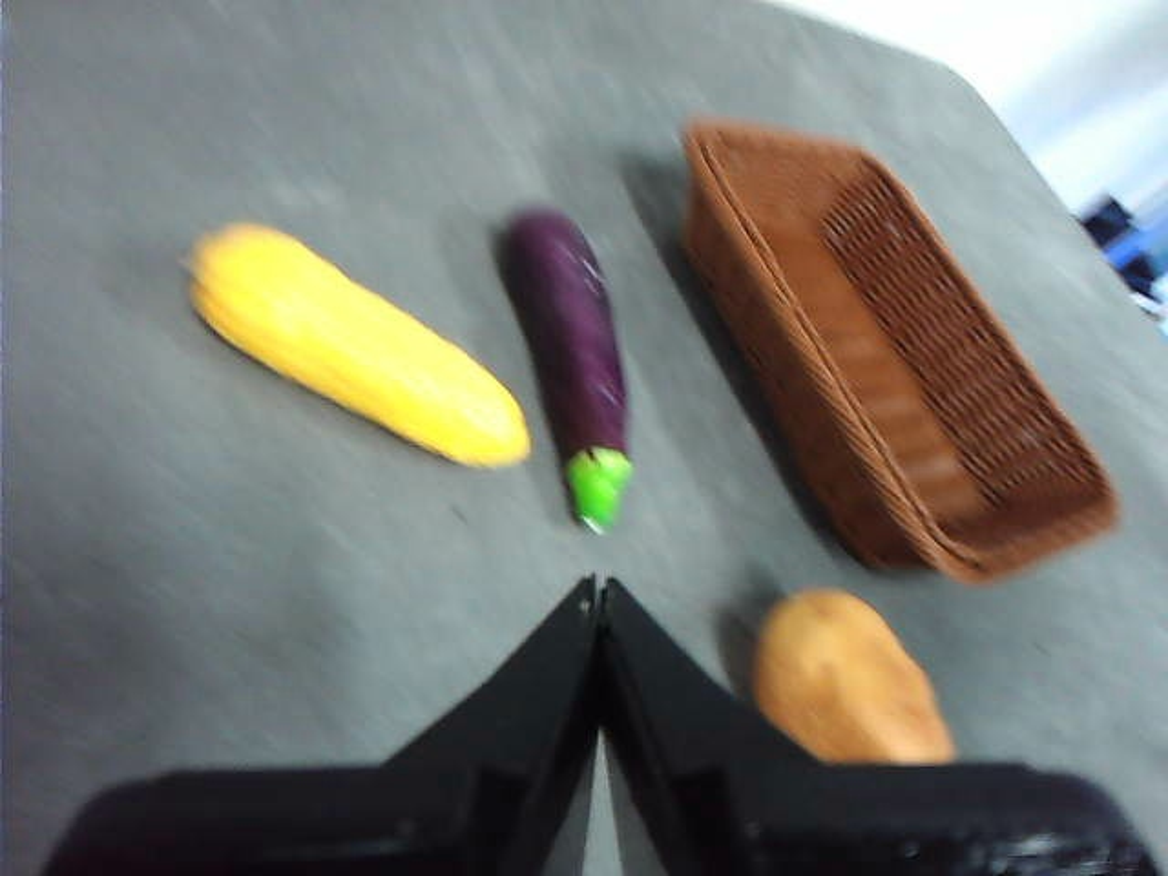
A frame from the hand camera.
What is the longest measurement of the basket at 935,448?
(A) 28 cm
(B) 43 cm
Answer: A
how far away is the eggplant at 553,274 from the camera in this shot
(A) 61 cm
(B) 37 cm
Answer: B
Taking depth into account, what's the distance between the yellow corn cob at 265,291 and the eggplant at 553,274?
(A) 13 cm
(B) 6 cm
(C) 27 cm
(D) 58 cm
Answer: A
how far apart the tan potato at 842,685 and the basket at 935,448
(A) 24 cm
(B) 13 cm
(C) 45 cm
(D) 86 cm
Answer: A
